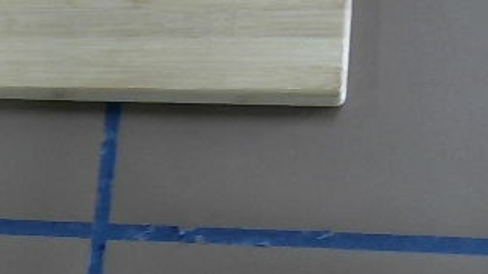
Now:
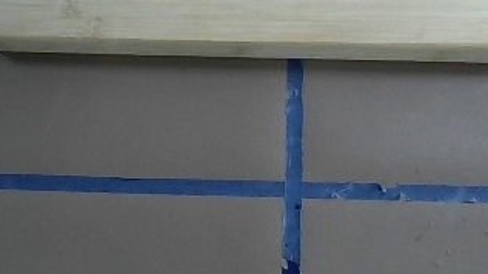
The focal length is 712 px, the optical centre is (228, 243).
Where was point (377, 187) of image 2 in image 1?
[177, 229]
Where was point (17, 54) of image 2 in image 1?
out of view
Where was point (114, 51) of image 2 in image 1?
out of view
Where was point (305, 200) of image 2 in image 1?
[109, 242]
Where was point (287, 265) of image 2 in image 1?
out of view
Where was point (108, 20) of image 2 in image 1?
out of view
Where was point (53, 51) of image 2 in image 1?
out of view
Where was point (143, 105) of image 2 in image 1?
out of view
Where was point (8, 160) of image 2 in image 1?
out of view
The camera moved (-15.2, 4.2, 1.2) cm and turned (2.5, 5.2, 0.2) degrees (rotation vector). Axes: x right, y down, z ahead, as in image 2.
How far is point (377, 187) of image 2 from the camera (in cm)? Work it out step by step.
Same point in image 1: (177, 229)
Lens distortion: small
Without the rotation = (177, 229) rotated by (-2.5, -5.2, -0.2) degrees = (111, 260)
Disparity in x = 111 − 377 = -266 px
Pixels from centre = 111 − 228 = -117 px
Depth = (focal length × move right − pixels from centre × move ahead) ÷ disparity = (712 × (-15.2) − (-117) × 1.2) ÷ (-266) = (-10822.4 − (-140.4)) ÷ (-266) = -10682 ÷ (-266) = 40.2 cm
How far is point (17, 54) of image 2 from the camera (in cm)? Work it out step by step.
Same point in image 1: out of view, so can't triangulate
Estimated depth ≈ 44.4 cm
